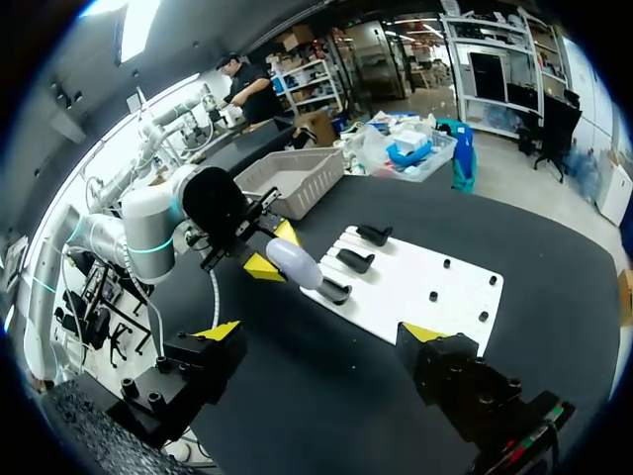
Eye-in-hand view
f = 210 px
What's the distance from my viewpoint to the board at x=435, y=272 (m)? Tell me briefly.
Looks like 0.278 m.

Which is closest to the camera between the spot at x=314, y=100 and the case at x=295, y=263? Answer in a sentence.
The closer one is the case at x=295, y=263.

Now find how far the spot at x=375, y=282 is from the board at x=435, y=272. I need it in m. Tell me briefly.
Approximately 0.095 m.

Give me the depth of the spot at x=448, y=266. I need it in m. Tell me briefly.
0.271 m or so.

hey which is further back, the spot at x=149, y=199 or the spot at x=179, y=308
Answer in a sentence.
The spot at x=179, y=308 is further away.

